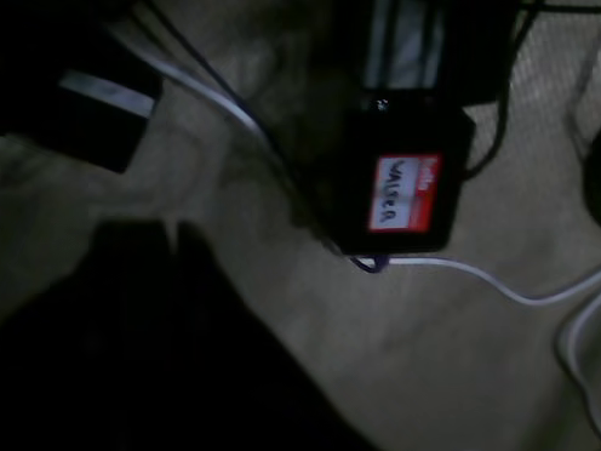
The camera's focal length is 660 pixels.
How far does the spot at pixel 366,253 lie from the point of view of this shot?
60.8 cm
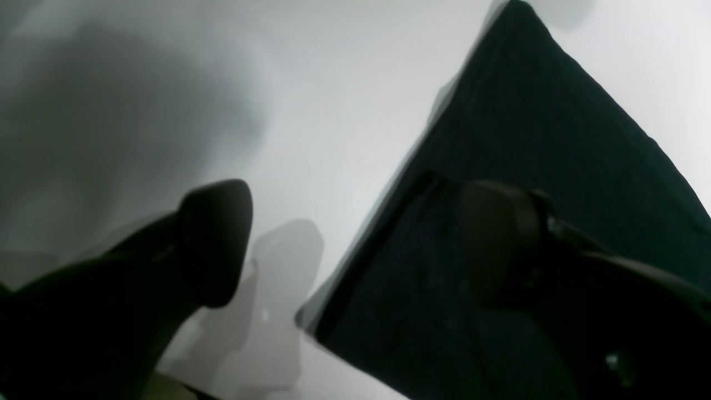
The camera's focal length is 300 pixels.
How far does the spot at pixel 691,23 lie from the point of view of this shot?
37.9 cm
